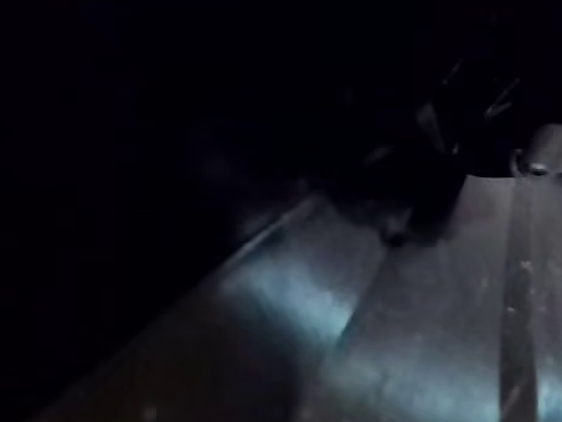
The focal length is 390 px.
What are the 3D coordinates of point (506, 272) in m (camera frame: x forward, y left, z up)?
(0.100, -0.062, -0.017)

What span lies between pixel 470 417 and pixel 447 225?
0.165 feet

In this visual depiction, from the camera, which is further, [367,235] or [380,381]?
[367,235]

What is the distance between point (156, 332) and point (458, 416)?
0.067 metres

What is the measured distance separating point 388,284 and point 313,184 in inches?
1.35

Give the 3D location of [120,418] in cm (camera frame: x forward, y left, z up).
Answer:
(7.2, 2.9, -3.8)

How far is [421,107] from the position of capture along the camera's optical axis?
0.091 metres

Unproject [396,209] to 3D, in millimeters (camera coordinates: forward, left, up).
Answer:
(107, -32, 1)

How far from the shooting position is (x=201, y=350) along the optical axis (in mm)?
82

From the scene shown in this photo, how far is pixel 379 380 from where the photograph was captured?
0.081 m

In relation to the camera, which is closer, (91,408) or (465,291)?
(91,408)

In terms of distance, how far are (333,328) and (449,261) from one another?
3.8 centimetres

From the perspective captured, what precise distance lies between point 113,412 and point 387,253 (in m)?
0.070

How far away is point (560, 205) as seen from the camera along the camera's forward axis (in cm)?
11.6

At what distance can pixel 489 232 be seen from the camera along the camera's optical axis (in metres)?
0.106

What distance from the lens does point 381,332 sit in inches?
3.46

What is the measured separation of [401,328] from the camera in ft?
0.290

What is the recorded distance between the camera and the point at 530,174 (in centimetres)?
7.5

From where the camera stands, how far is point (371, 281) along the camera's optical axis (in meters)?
0.095

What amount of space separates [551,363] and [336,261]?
0.059 metres

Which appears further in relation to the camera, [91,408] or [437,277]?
[437,277]
